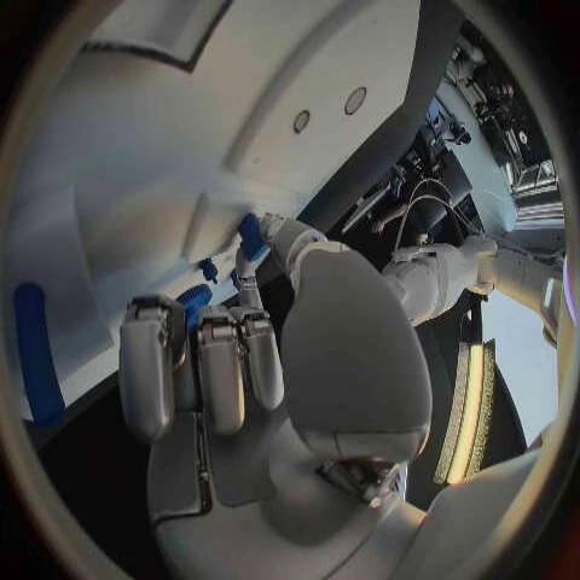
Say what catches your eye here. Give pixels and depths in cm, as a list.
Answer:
- small blue block (250, 236): 12.3 cm

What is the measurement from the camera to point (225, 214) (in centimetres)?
10.2

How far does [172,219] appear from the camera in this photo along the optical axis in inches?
2.96

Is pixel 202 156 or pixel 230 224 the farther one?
pixel 230 224

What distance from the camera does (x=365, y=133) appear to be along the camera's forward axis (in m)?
0.14

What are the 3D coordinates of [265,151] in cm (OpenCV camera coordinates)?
(-1.2, -6.3, 8.0)

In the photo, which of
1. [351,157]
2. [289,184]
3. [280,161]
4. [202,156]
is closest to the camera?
[202,156]

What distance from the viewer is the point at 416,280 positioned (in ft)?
0.60

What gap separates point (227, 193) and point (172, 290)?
97 mm

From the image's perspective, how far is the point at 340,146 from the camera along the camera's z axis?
0.13m

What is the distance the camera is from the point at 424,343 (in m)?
1.64

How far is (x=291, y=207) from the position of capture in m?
0.17

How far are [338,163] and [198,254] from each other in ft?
0.55

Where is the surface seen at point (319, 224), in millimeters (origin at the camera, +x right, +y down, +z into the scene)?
(80, -124, 368)

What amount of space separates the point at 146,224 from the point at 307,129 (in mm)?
104

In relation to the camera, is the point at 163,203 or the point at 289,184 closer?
the point at 163,203

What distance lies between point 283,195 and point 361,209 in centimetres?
147.4

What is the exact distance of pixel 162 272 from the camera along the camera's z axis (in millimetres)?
103
